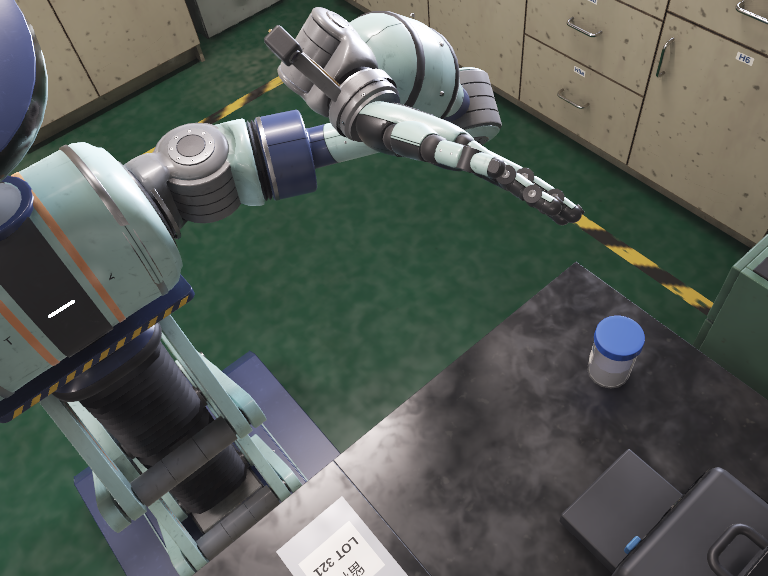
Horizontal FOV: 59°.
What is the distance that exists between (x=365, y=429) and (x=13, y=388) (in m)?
1.080

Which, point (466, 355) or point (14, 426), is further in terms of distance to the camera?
point (14, 426)

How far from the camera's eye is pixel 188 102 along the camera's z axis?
2659 millimetres

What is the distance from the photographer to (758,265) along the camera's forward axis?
0.884 meters

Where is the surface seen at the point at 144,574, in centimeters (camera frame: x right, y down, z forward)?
(-51.9, 62.1, 148.6)

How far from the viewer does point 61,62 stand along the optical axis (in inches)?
95.17

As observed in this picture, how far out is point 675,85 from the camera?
180.1 cm

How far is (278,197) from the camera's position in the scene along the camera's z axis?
2.897 ft

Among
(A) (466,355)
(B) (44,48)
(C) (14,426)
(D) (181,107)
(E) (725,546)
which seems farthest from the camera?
(D) (181,107)

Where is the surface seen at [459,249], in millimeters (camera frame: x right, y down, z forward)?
(232, -118, 2102)

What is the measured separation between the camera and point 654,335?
36.75 inches

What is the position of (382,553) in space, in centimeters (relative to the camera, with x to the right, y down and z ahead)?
(-0.2, 31.0, 80.0)

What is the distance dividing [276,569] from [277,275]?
137.6 centimetres

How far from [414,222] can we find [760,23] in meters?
1.062

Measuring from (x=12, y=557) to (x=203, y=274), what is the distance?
0.910m

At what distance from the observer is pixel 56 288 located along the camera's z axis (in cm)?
76.3

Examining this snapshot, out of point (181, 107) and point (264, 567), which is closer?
point (264, 567)

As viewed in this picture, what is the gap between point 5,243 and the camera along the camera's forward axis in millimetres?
714

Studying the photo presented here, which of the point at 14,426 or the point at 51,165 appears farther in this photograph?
the point at 14,426

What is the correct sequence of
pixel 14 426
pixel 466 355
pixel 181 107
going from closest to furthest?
pixel 466 355, pixel 14 426, pixel 181 107

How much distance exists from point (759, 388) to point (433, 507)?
0.521m

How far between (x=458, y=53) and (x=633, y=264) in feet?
3.299

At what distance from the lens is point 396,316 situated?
1.980m
